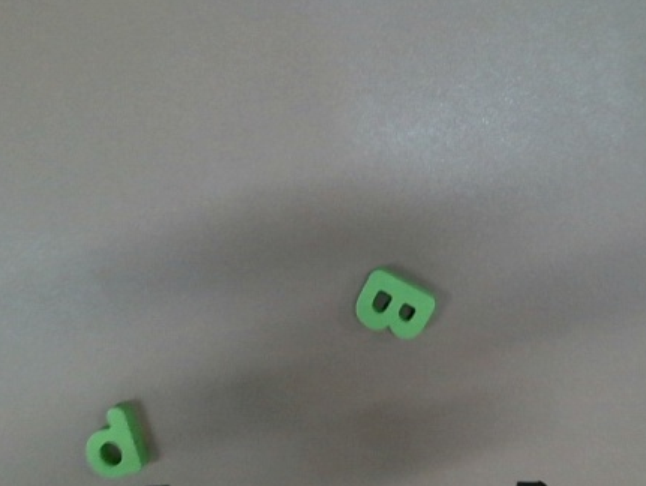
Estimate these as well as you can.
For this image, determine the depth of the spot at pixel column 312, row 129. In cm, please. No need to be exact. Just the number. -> 25
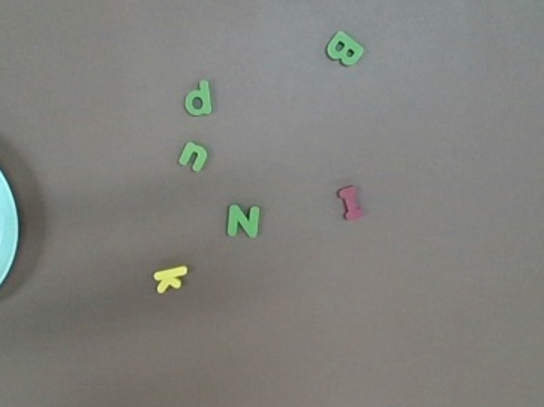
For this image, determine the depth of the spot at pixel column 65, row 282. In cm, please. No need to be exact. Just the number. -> 58
